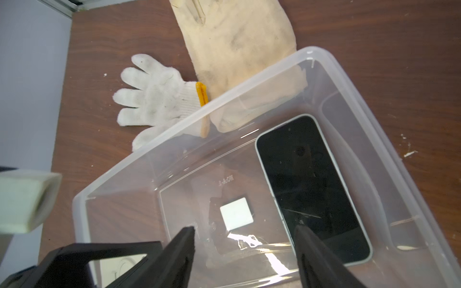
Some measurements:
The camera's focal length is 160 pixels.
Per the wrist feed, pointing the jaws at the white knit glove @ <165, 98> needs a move up.
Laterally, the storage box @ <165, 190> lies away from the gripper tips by 10 cm to the left.
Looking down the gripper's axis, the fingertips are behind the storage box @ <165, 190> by 13 cm.
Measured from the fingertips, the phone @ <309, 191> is 12 cm away.
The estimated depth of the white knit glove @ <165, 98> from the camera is 26 cm.
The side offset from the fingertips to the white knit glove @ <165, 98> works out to 11 cm to the left.
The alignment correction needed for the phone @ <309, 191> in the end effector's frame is 8 cm to the right and 3 cm down.
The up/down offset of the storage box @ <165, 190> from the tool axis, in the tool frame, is 8 cm down.
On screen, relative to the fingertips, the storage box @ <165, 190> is higher.
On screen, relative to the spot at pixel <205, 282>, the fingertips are higher.
